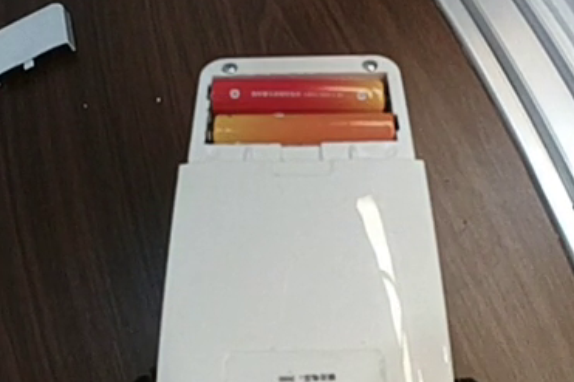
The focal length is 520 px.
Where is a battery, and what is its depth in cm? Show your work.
Position in the image: (285, 95)
Endpoints: (211, 95), (384, 93)
Apparent size = √((384 - 211)² + (95 - 93)²) = 173 px
Real size ≈ 4.3 cm
Distance = focal length · real size / apparent size = 520 · 4.3 / 173 = 12.9 cm
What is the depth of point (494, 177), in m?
0.225
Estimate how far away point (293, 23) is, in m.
0.269
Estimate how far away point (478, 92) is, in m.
0.243
